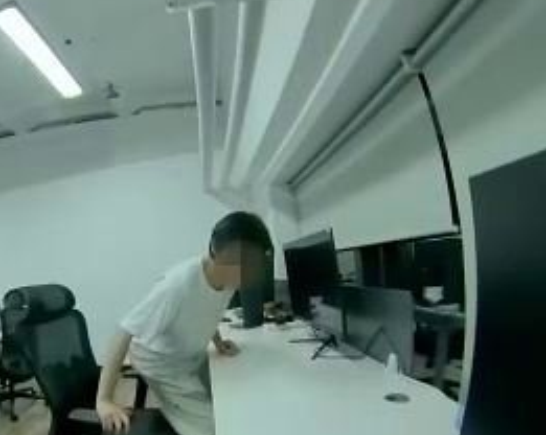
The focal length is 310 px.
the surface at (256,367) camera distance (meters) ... 1.12
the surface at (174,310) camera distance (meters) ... 1.05
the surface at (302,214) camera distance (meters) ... 2.80
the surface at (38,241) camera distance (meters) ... 3.07
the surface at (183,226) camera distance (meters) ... 3.54
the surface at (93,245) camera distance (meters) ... 3.23
